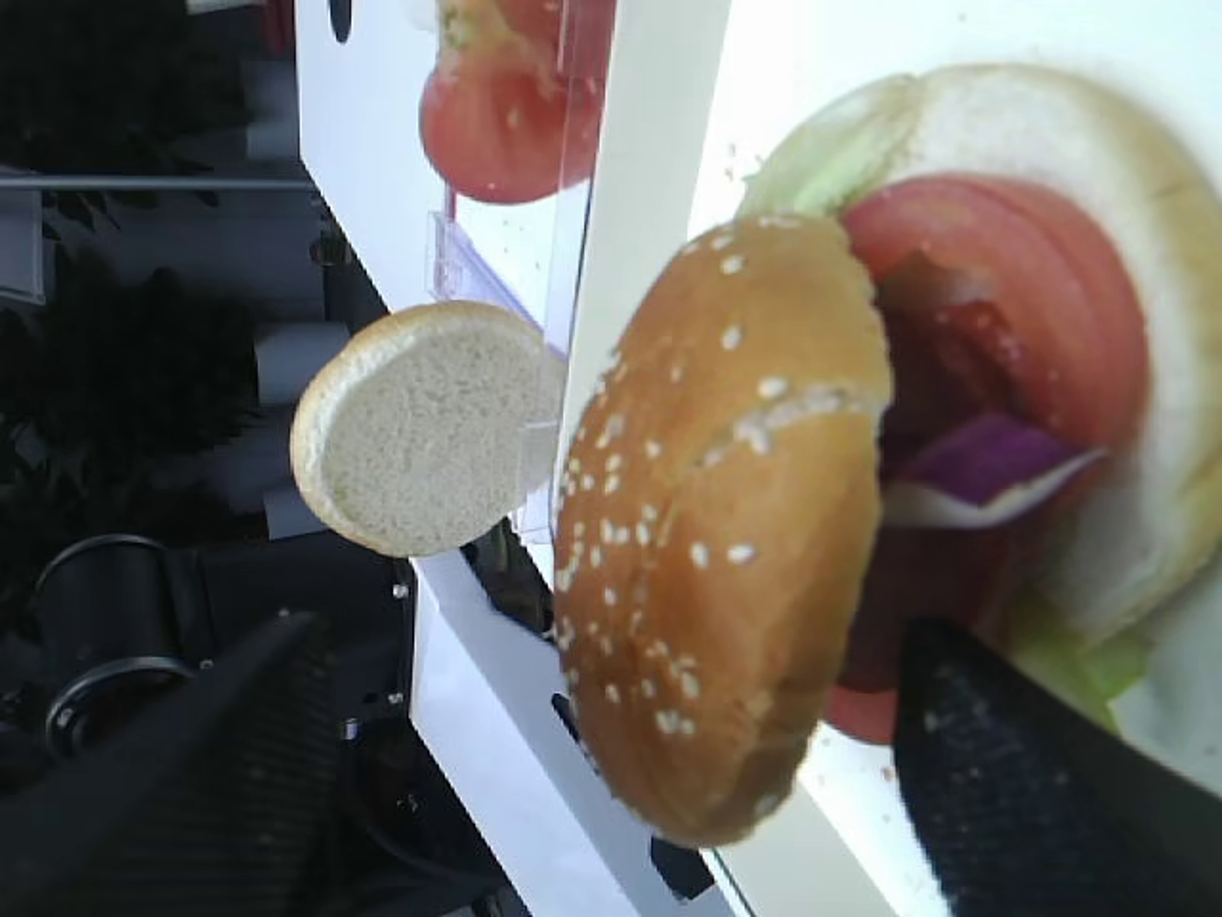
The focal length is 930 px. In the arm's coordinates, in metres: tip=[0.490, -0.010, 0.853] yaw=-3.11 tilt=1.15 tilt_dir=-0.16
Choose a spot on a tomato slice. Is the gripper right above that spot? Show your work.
Tomato slice: pixel (1007, 300)
Where the gripper would land: (615, 687)
Gap right in the image: about 0.010 m
Gap up in the image: about 0.049 m
Image right, in the arm's axes = (cos(yaw), sin(yaw)) = (cos(-3.11), sin(-3.11)) = (-1.000, -0.032)
Image up, in the arm's axes = (-sin(yaw), cos(yaw)) = (0.032, -1.000)
Move = gap right * image right + gap up * image up = 0.010 * (-1.000, -0.032) + 0.049 * (0.032, -1.000) = (-0.008, -0.049) m
Target = tip + move = (0.490, -0.010) + (-0.008, -0.049) = (0.482, -0.059) m
Distance to move = sqrt((-0.008)^2 + (-0.049)^2) = 0.050 m
Lined up (within 0.02 m)? 0.050 >= 0.02, so no
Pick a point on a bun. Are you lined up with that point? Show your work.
Bun: pixel (718, 520)
Where the gripper would land: (615, 687)
Gap right in the image: about 0.019 m
Gap up in the image: about 0.027 m
Image right, in the arm's axes = (cos(yaw), sin(yaw)) = (cos(-3.11), sin(-3.11)) = (-1.000, -0.032)
Image up, in the arm's axes = (-sin(yaw), cos(yaw)) = (0.032, -1.000)
Move = gap right * image right + gap up * image up = 0.019 * (-1.000, -0.032) + 0.027 * (0.032, -1.000) = (-0.018, -0.028) m
Target = tip + move = (0.490, -0.010) + (-0.018, -0.028) = (0.472, -0.038) m
Distance to move = sqrt((-0.018)^2 + (-0.028)^2) = 0.033 m
Lined up (within 0.02 m)? 0.033 >= 0.02, so no
